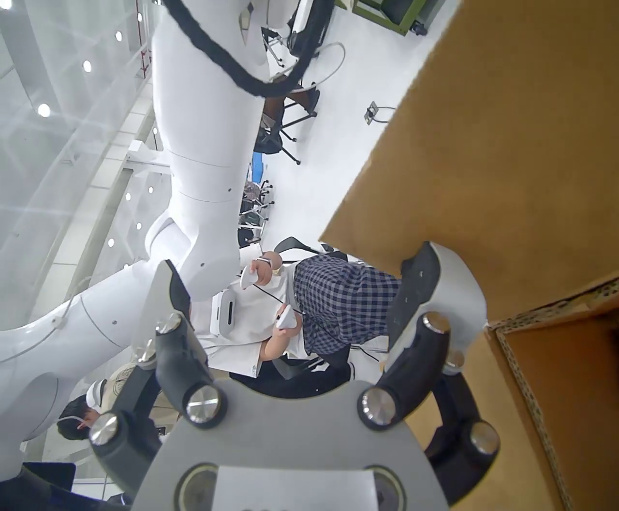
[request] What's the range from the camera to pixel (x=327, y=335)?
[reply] approximately 0.762 m
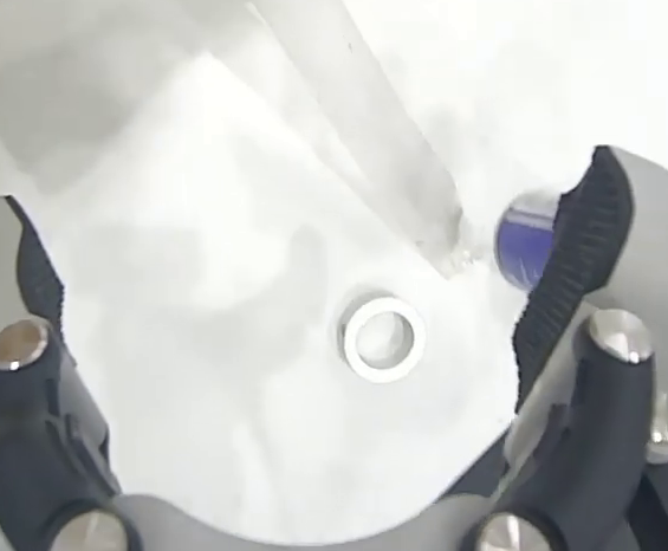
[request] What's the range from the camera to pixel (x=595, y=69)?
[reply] approximately 0.355 m
